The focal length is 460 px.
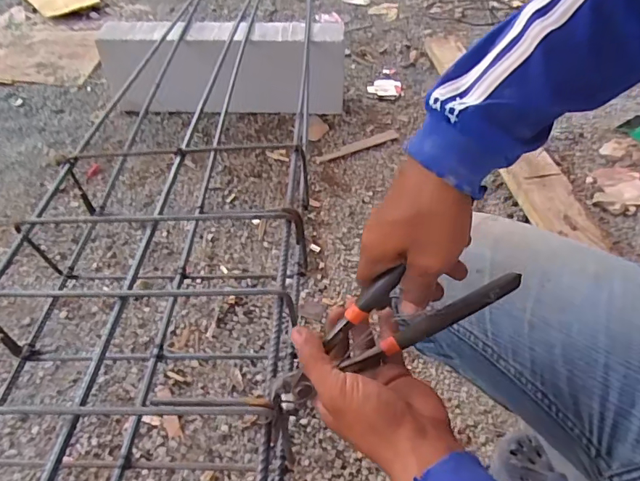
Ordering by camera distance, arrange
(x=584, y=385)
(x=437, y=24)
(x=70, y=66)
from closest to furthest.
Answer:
(x=584, y=385) → (x=70, y=66) → (x=437, y=24)

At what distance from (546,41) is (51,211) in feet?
3.249

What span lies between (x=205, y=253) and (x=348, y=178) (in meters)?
0.371

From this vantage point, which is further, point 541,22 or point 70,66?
point 70,66

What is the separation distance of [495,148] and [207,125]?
1.021m

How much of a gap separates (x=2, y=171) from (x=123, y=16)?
0.885 metres

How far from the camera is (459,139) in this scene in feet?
0.906

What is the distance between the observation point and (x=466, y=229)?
295 millimetres

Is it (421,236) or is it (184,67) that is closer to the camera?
(421,236)

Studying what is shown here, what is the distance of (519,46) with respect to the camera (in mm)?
268

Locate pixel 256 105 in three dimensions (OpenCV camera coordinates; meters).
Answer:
(-0.165, -0.349, 1.204)

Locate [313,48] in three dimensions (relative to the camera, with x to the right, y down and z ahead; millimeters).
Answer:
(-16, -450, 1089)

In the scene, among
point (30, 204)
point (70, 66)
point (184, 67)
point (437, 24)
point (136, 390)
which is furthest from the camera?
point (437, 24)

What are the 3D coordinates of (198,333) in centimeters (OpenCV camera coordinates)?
(-20.1, 15.3, 76.8)

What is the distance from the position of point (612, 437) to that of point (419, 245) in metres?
0.245

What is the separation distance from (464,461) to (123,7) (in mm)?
1883

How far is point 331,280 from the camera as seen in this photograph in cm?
85.0

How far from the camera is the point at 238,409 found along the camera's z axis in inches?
15.04

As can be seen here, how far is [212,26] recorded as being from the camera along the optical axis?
3.635 ft

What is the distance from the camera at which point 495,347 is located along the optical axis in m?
0.431

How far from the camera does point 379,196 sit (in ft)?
3.327

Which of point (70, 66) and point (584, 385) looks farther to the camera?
point (70, 66)

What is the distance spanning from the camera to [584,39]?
0.263 m
